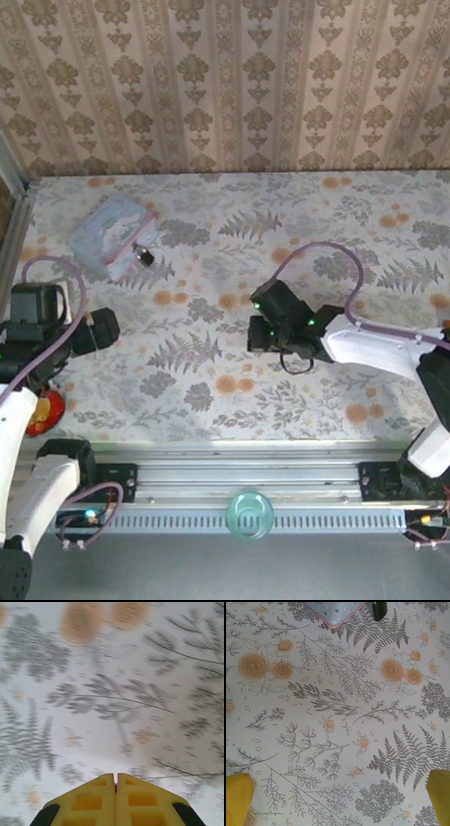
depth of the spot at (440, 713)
309 millimeters

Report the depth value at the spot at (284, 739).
249 millimeters

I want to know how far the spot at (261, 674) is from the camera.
258 millimeters

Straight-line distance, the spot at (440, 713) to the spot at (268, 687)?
281 millimeters

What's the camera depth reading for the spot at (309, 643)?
281 millimeters

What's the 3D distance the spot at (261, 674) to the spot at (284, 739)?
100 millimeters

